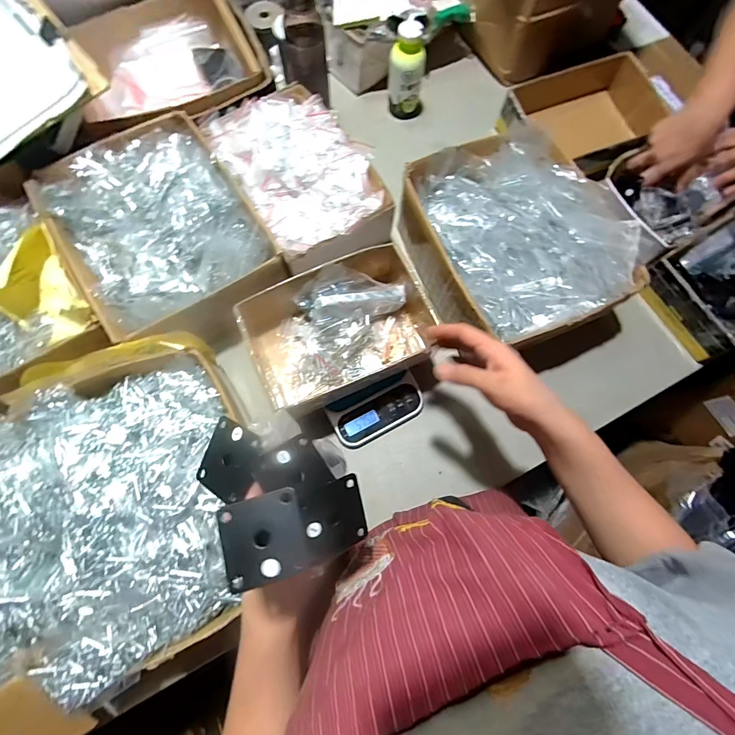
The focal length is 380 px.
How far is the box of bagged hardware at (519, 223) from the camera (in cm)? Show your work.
Endpoints: (425, 296), (630, 213)
Actual span ≈ 35.0 cm
Apparent span = √((630 - 425)² + (296 - 213)²) = 221 px
Depth = focal length · actual span / apparent span = 380 · 35.0 / 221 = 60.2 cm
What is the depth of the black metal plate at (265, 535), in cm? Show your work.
Endpoints: (251, 498), (274, 581)
Actual span ≈ 5.8 cm
Apparent span = √((274 - 251)² + (581 - 498)²) = 86 px
Depth = focal length · actual span / apparent span = 380 · 5.8 / 86 = 25.6 cm
